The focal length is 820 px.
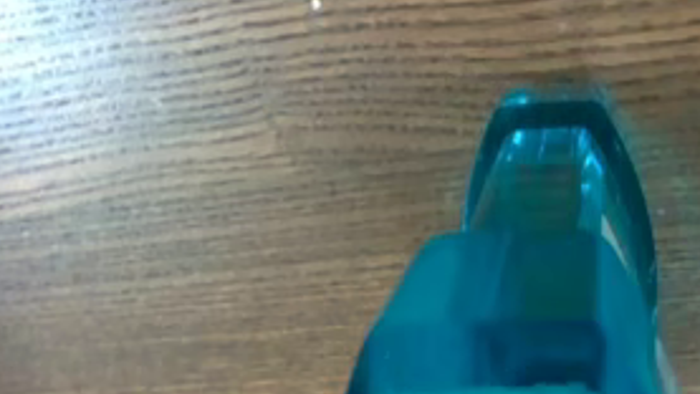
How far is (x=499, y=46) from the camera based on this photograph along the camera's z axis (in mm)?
185

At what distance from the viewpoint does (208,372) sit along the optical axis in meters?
0.229

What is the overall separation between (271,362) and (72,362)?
55 mm

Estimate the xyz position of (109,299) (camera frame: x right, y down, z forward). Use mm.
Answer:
(-61, 27, 229)

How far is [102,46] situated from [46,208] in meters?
0.045

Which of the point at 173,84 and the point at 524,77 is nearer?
the point at 524,77

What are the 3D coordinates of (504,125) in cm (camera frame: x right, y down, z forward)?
(3.5, -1.6, 18.5)

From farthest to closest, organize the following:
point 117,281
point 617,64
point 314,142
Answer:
point 117,281 > point 314,142 > point 617,64

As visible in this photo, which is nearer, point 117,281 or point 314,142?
point 314,142

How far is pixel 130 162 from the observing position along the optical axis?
8.49 inches

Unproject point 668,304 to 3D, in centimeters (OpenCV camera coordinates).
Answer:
(7.8, 2.6, 19.1)

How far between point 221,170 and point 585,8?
0.312 feet

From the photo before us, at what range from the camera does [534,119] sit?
182 millimetres

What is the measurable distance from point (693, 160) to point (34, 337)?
0.178 meters

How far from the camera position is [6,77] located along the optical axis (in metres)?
0.217

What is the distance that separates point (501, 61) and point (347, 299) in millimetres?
72

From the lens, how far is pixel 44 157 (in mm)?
221

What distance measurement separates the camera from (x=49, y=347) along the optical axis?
23.8 cm

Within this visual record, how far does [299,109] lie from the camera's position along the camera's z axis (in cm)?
20.1

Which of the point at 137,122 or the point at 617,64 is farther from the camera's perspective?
the point at 137,122

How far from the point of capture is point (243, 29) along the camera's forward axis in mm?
198

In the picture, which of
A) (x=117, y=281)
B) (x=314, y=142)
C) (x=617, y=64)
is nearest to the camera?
(x=617, y=64)

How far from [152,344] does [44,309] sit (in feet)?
0.097
